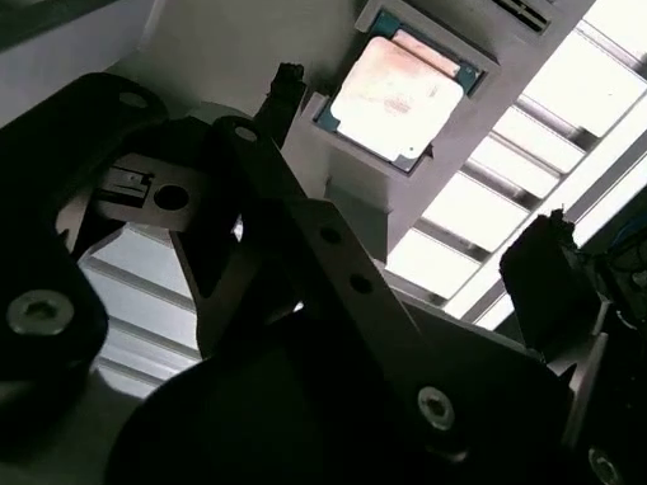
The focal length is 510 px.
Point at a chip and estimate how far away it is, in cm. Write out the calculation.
Position in the image: (390, 98)
Edge pixels: (346, 76), (436, 133)
Size in the image = √((436 − 346)² + (133 − 76)²) = 107 px
Physical size ≈ 4.3 cm
Depth = focal length × physical size / size in the image = 510 × 4.3 / 107 = 20.5 cm
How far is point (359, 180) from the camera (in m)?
0.24
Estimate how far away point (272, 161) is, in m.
0.10
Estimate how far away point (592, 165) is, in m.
0.24
